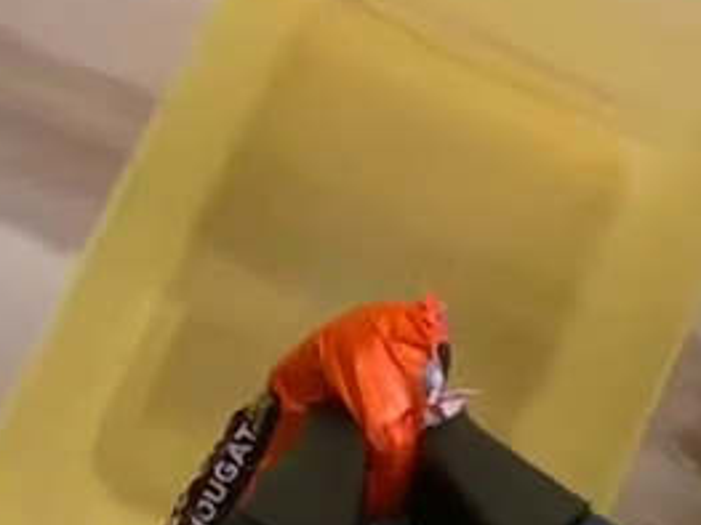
If I'm looking through this camera, how far away is pixel (89, 451) (millimeters)? Return JSON.
=> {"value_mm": 246}
Camera-to-yellow tray @ (249, 211) range (millimeters)? Return JSON.
=> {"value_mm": 255}
Point to the red-orange candy packet. Return JSON.
=> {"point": [353, 382]}
how far apart pixel (230, 299) and pixel (206, 350)
(Unit: millimeters) Return JSON.
=> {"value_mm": 16}
